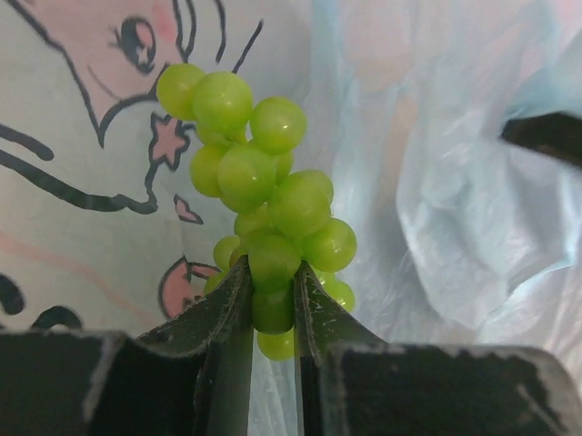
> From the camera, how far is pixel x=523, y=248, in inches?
7.6 inches.
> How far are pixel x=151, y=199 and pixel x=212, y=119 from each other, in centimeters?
10.5 centimeters.
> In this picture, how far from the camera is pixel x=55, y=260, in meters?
0.184 meters.
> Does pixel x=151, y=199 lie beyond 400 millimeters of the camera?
No.
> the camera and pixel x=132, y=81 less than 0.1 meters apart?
No.
